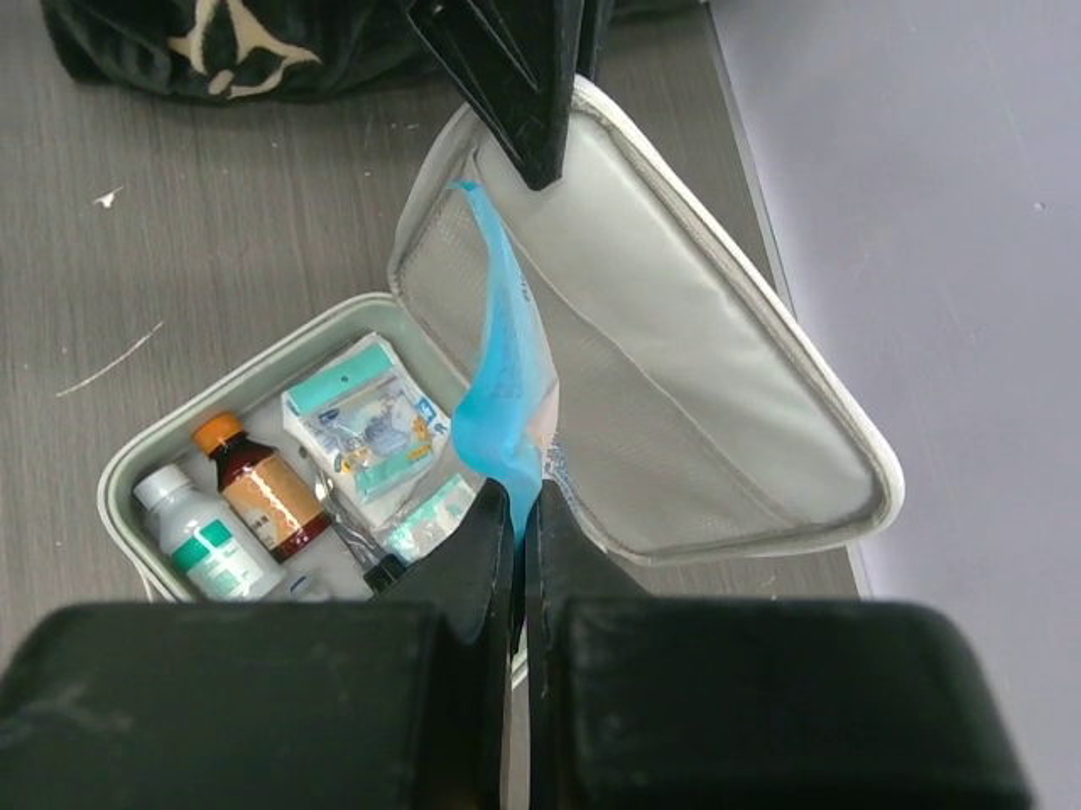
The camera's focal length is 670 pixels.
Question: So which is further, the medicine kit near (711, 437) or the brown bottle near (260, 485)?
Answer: brown bottle

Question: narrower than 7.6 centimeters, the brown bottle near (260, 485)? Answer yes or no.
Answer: Yes

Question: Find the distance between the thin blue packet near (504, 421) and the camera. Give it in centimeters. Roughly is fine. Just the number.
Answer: 12

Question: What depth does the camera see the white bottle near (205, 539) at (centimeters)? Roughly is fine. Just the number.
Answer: 39

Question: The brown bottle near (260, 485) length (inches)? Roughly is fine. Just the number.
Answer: 4

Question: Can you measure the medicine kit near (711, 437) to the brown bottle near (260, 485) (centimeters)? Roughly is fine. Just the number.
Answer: 28

